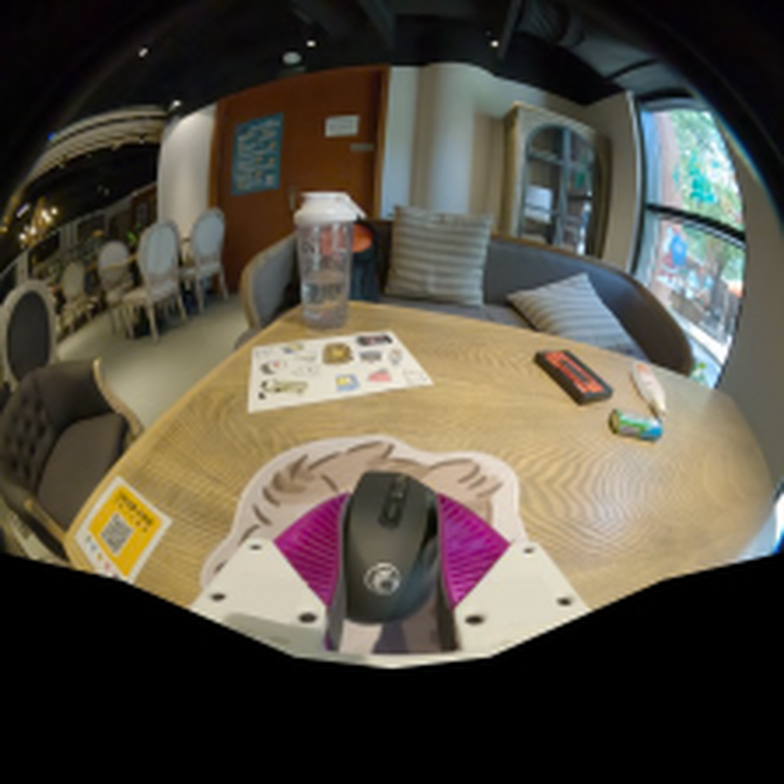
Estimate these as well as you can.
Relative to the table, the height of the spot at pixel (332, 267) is 4.2 in.
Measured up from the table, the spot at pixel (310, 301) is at 2.0 in.
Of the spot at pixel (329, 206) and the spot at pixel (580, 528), the spot at pixel (329, 206) is higher.
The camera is 8.2 in above the table.
